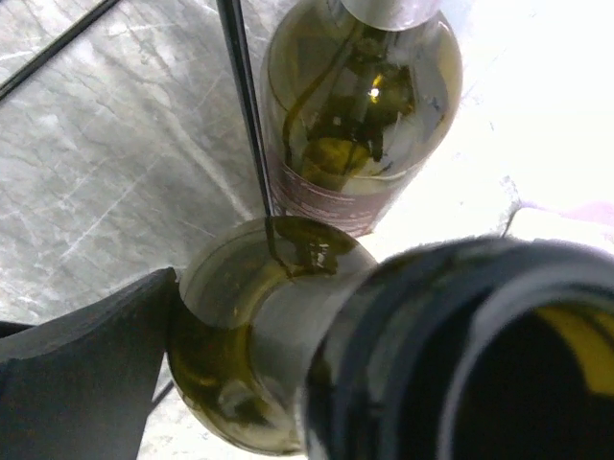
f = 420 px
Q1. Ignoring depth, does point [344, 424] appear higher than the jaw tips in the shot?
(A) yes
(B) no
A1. B

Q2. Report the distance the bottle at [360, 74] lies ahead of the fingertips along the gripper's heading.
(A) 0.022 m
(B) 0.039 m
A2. B

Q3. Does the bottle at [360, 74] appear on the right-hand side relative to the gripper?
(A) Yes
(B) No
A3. A

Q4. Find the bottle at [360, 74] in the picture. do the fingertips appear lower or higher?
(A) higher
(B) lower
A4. B

